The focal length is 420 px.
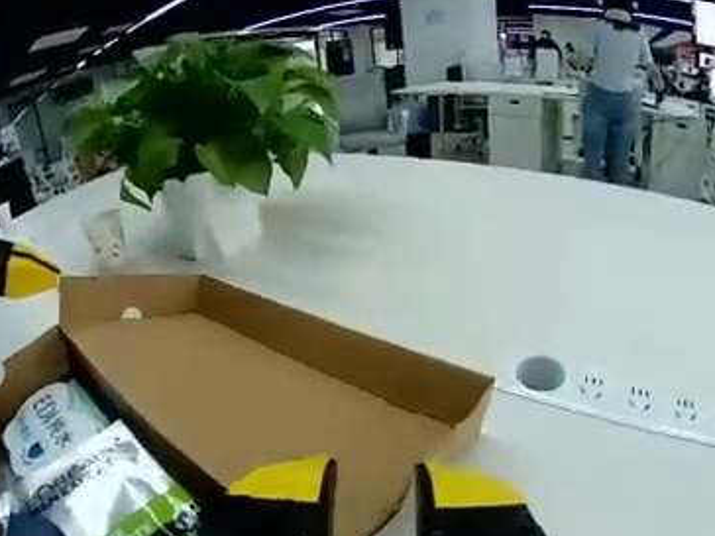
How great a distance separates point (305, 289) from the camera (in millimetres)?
462

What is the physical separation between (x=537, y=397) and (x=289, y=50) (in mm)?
470

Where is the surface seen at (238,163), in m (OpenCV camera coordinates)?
(-0.139, -0.121, 0.459)

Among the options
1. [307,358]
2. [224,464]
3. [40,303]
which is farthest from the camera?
[40,303]

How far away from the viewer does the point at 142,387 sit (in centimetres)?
21.7

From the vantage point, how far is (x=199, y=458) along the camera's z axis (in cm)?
16.5

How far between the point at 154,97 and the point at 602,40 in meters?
2.468

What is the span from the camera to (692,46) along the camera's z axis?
3.722 meters

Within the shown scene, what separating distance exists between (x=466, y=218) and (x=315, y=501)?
55.6 centimetres

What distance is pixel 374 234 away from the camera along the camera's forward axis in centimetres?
58.0

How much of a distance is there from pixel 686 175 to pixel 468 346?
9.248 feet

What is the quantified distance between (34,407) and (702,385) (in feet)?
1.736

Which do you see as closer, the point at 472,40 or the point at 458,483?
the point at 458,483

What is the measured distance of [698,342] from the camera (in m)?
0.292

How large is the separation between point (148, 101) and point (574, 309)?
52.6 centimetres

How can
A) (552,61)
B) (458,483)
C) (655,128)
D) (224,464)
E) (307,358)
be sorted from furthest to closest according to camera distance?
1. (552,61)
2. (655,128)
3. (307,358)
4. (224,464)
5. (458,483)

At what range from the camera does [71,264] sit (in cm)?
62.0

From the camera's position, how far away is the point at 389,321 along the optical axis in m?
0.394

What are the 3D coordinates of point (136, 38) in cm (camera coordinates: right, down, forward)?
(-355.1, -363.7, 515.7)

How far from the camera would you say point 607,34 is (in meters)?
1.787

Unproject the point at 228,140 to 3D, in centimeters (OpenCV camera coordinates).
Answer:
(-15.1, -14.8, 45.1)

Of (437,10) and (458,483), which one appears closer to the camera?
(458,483)

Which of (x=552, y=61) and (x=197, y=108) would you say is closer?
(x=197, y=108)
